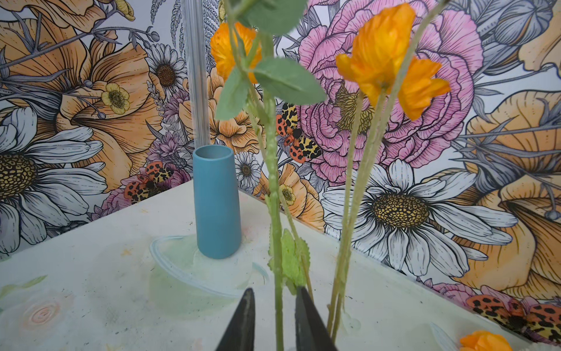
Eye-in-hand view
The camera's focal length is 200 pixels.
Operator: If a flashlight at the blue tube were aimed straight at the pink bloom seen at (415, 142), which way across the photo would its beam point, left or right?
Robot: right
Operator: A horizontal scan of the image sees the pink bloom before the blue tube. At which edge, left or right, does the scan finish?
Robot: left
